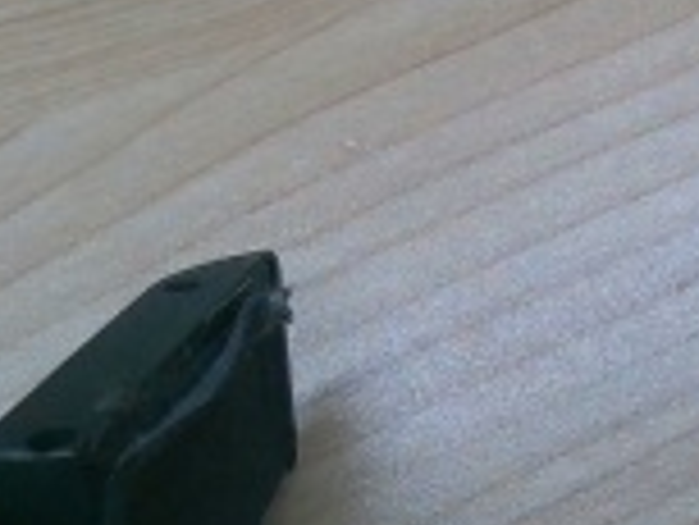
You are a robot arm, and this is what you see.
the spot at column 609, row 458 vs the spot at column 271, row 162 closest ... spot at column 609, row 458
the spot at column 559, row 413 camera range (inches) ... 4.3
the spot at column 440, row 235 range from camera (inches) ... 4.8
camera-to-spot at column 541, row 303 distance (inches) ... 4.5
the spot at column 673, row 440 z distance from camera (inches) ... 4.2
